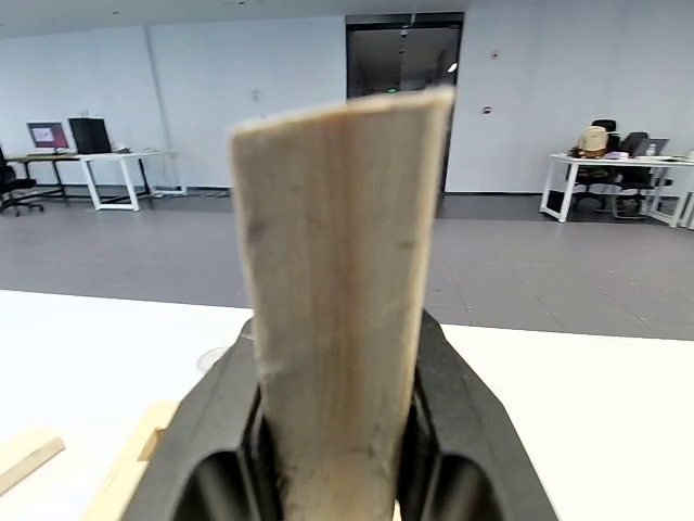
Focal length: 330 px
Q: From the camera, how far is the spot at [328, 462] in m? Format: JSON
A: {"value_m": 0.06}
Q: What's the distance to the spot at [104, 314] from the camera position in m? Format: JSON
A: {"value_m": 0.52}
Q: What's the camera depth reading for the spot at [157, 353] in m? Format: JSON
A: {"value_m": 0.43}
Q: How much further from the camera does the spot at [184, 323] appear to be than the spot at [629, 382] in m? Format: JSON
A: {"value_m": 0.11}
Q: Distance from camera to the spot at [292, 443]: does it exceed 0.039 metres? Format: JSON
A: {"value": true}
